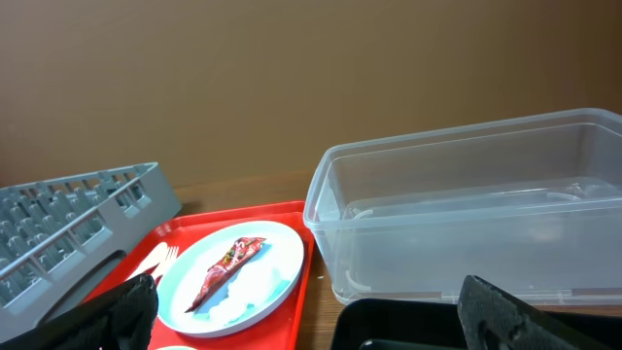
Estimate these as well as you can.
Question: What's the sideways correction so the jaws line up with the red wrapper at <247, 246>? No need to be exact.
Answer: left: 84 mm

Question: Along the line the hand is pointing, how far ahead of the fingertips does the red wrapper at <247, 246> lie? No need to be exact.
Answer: ~276 mm

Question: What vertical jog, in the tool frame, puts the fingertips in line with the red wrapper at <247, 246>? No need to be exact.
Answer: down: 195 mm

